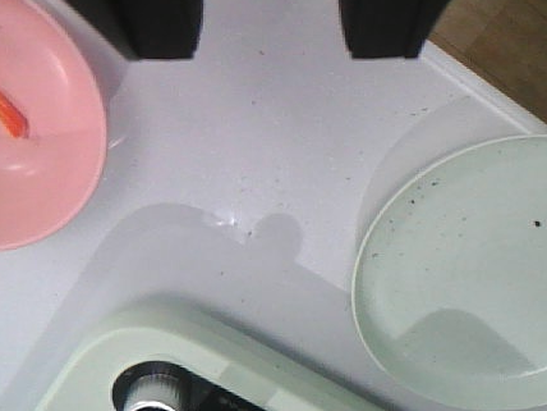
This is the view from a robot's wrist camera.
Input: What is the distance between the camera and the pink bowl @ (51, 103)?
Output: Approximately 32.8 centimetres.
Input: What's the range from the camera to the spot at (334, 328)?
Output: Approximately 39.7 centimetres.
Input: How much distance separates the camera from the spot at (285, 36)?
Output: Approximately 31.7 centimetres.
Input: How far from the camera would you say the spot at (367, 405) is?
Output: Approximately 38.7 centimetres.
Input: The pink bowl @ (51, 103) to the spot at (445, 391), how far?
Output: Approximately 28.8 centimetres.
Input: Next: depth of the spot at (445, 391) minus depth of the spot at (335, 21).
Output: Approximately 8.5 centimetres.
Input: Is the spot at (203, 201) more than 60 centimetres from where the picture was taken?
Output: Nope.
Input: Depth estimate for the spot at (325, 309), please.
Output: Approximately 39.0 centimetres.
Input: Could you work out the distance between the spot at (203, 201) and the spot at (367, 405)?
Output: Approximately 15.9 centimetres.
